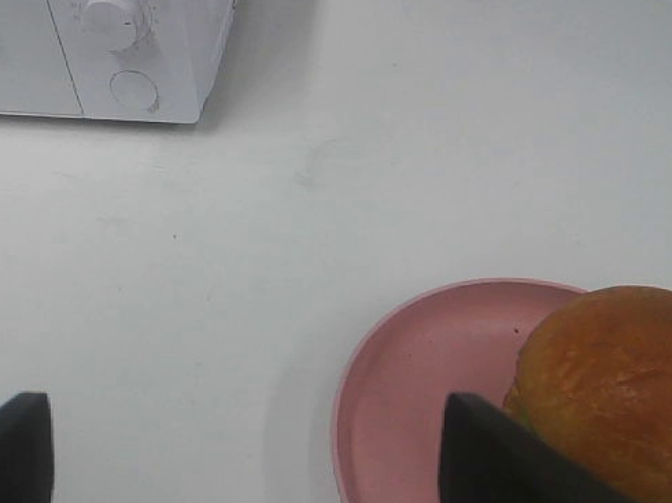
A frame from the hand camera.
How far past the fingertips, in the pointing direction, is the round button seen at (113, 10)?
14.5 inches
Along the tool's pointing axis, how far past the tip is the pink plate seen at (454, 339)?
9.6 inches
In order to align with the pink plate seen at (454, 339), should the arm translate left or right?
right
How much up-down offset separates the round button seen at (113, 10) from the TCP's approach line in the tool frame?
up by 2.6 inches
